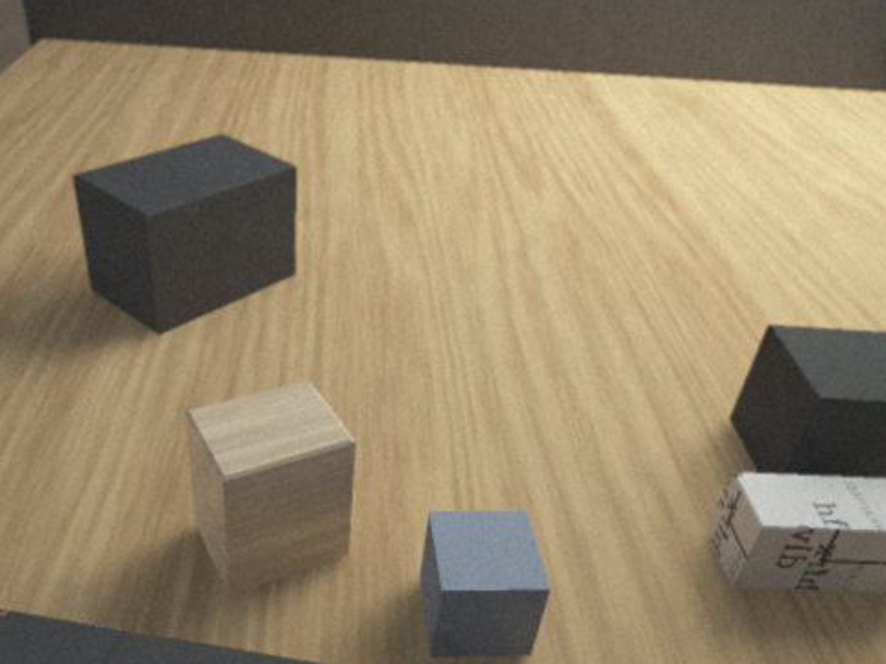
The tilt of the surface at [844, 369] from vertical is 90 deg.
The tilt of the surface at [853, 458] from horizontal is 90 deg.
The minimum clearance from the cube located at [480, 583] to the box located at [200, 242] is 0.18 meters.
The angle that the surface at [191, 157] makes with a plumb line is 90 deg.
